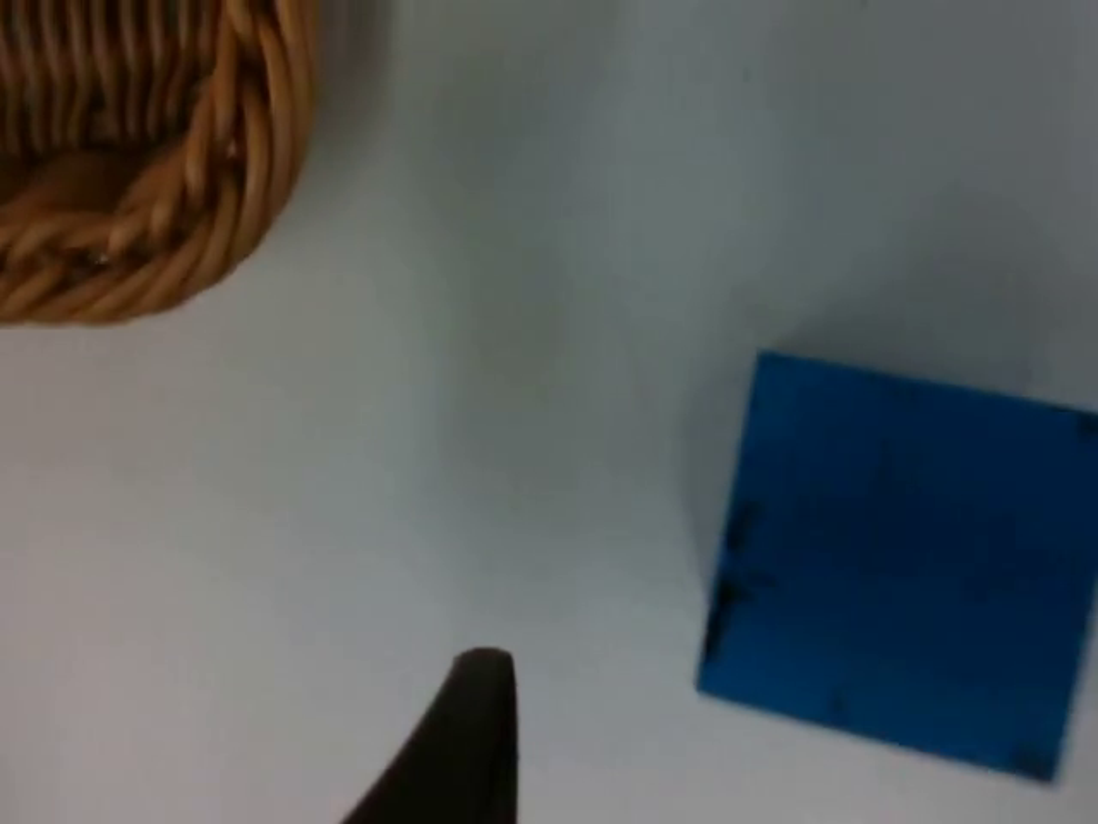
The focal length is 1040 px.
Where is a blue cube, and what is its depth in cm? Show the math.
Position in the image: (901, 558)
Endpoints: (875, 739), (943, 385)
Apparent size = √((943 - 875)² + (739 - 385)²) = 360 px
Real size ≈ 5.0 cm
Depth = focal length × real size / apparent size = 1040 × 5.0 / 360 = 14.4 cm
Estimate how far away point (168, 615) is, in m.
0.22
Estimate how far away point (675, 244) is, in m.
0.20
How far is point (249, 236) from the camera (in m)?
0.15
